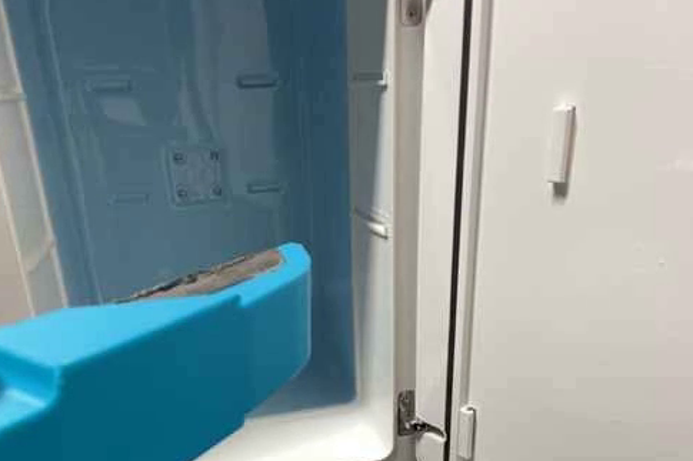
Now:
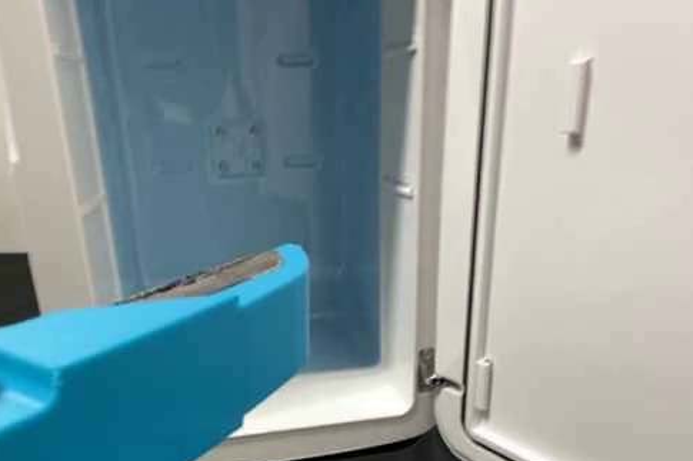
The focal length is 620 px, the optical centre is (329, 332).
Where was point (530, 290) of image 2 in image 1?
[514, 339]
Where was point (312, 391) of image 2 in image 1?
[284, 435]
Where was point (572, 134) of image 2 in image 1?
[556, 183]
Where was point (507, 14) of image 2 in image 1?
[485, 53]
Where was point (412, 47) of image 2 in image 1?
[382, 82]
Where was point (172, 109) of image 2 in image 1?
[125, 134]
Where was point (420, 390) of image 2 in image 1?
[400, 433]
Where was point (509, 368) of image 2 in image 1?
[493, 414]
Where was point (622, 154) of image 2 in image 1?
[611, 207]
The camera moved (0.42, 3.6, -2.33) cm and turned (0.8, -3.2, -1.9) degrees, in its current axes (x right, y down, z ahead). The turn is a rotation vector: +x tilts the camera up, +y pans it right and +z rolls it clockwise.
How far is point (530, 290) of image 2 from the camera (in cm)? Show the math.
In image 1: (514, 339)
Lens distortion: small
With the camera's turn undone = (514, 339) rotated by (-0.8, 3.2, 1.9) degrees = (552, 355)
Parallax in y = 355 - 290 = 65 px
Pixels from centre = 355 - 332 = 23 px
Depth = (focal length · move down - pixels from centre · move ahead) / parallax = (620 · 3.6 - 23 · (-2.33)) / 65 = (2232 - (-53.59)) / 65 = 2285.59 / 65 = 35.2 cm
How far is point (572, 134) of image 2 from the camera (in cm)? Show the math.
In image 1: (556, 183)
Lens distortion: small
With the camera's turn undone = (556, 183) rotated by (-0.8, 3.2, 1.9) degrees = (600, 197)
Parallax in y = 197 - 134 = 63 px
Pixels from centre = 197 - 332 = -135 px
Depth = (focal length · move down - pixels from centre · move ahead) / parallax = (620 · 3.6 - (-135) · (-2.33)) / 63 = (2232 - 314.55) / 63 = 1917.45 / 63 = 30.4 cm
